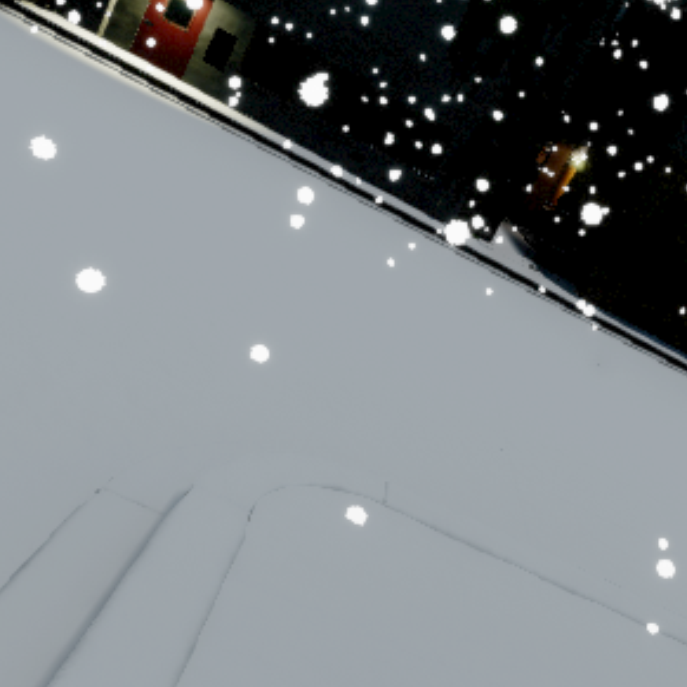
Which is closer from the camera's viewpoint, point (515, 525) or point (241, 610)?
point (241, 610)

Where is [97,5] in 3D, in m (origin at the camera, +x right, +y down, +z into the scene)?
(-5.83, -8.33, 20.14)

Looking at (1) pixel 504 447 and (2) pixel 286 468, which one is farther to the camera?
(1) pixel 504 447

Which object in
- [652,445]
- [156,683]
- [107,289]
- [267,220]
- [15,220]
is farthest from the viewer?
[267,220]

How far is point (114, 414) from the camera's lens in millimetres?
4936

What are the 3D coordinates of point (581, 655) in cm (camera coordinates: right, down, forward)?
(138, 179, 415)

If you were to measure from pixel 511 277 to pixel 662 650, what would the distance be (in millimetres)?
15903

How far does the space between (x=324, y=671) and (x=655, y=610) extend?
2.88 metres

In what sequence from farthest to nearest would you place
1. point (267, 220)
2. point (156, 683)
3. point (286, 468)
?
1. point (267, 220)
2. point (286, 468)
3. point (156, 683)

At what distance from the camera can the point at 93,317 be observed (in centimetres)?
609

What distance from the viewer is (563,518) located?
6585 millimetres

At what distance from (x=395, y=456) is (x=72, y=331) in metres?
2.56

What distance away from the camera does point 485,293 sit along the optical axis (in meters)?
15.8

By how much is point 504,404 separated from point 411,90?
14475 millimetres

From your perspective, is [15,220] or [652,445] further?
[652,445]

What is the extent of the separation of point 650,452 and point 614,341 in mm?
9427

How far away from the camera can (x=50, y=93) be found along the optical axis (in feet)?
43.2

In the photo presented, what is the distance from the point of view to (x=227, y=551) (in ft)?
12.0

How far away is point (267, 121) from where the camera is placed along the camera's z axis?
2192cm

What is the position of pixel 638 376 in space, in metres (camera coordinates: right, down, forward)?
(6.51, 0.74, 15.69)

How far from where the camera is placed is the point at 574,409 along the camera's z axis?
34.2 feet

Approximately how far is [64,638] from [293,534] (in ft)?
4.08

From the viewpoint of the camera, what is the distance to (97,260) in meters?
7.25
